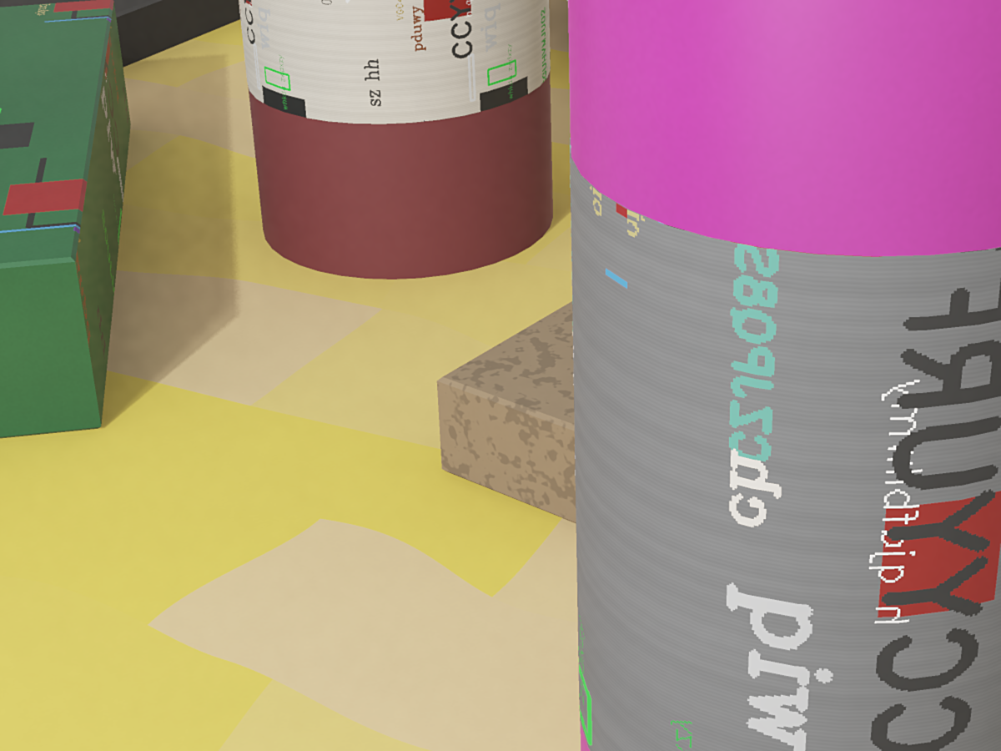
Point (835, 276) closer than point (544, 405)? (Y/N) Y.
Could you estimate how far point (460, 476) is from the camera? 35.5 cm.
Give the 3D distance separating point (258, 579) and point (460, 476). 4.9 cm.
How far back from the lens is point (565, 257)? 44.8 cm.
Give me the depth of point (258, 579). 32.7 cm.
